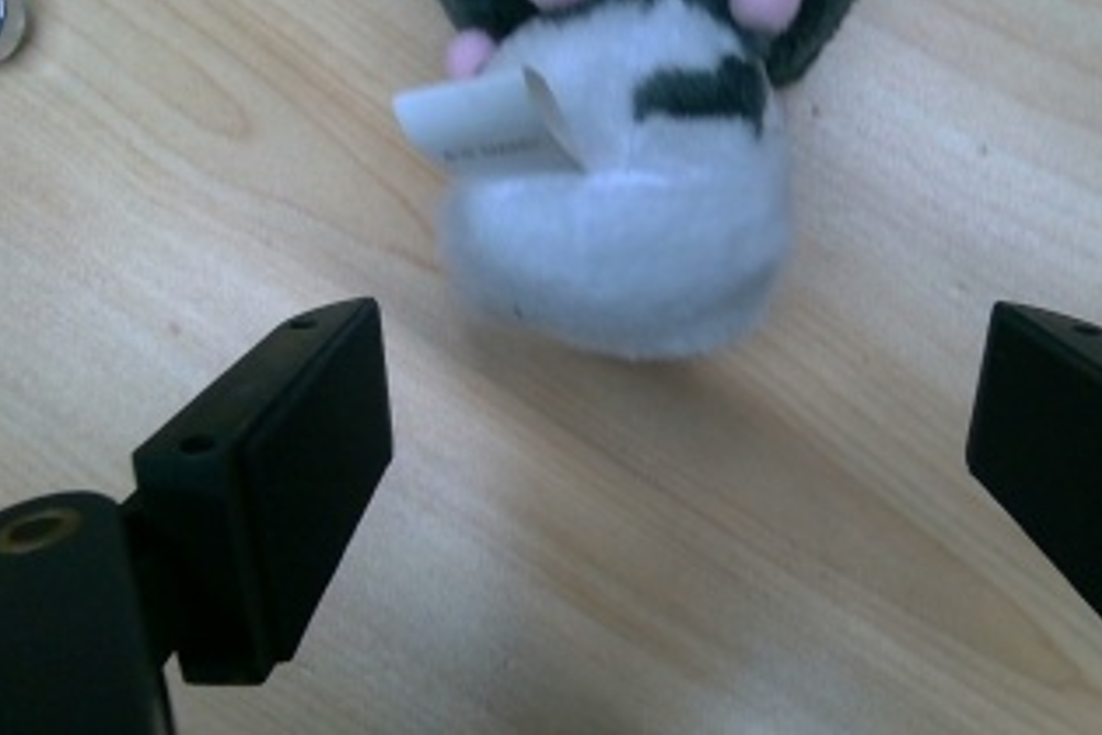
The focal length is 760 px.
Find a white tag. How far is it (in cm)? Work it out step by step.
Location: (484, 124)
Opposite edges: (400, 125), (561, 120)
Size in pixels = √((561 − 400)² + (125 − 120)²) = 161 px
Physical size ≈ 1.9 cm
Depth = focal length × physical size ÷ size in pixels = 760 × 1.9 ÷ 161 = 9.0 cm
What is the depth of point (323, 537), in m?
0.082
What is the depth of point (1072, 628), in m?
0.144
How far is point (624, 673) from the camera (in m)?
0.144
